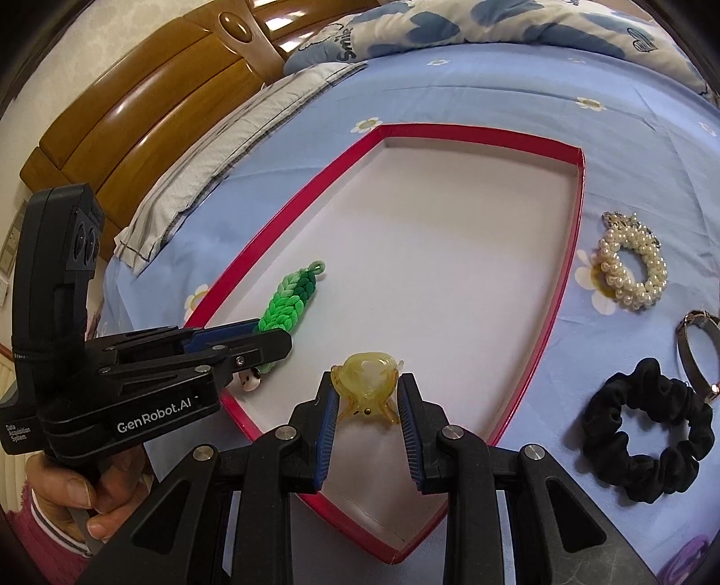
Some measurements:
the surface at (533, 430) camera distance (centimetres): 10.2
the surface at (560, 422) observed depth (centimetres): 9.8
the surface at (483, 435) vs the surface at (217, 461) depth delta (centimetres): 4.9
the surface at (386, 110) z-depth (centimetres): 33.1
camera range to the surface at (459, 336) (centimetres): 14.0
